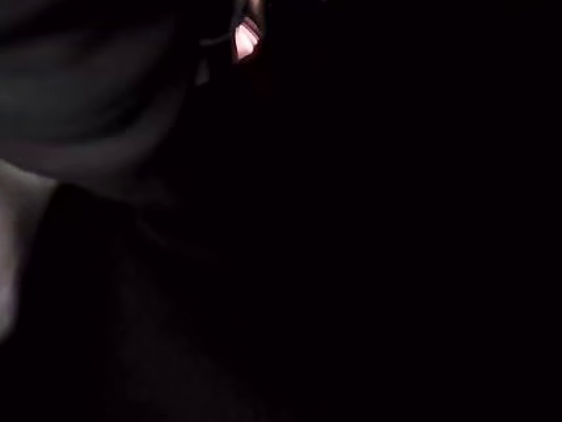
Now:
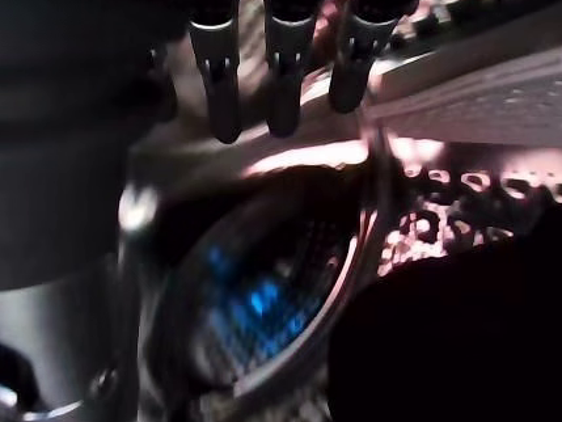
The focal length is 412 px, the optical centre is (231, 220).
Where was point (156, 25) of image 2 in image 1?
on the gripper
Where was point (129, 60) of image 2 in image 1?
on the gripper
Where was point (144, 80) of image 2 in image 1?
on the gripper
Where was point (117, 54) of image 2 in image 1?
on the gripper
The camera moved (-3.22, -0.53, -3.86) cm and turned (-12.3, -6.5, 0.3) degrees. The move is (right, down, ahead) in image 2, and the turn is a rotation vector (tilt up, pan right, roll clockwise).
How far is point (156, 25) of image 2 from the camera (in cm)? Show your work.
Match in image 1: it moves with the camera, so can't triangulate
Estimated depth ≈ 6.6 cm
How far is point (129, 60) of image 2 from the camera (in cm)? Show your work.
Match in image 1: it moves with the camera, so can't triangulate
Estimated depth ≈ 7.0 cm
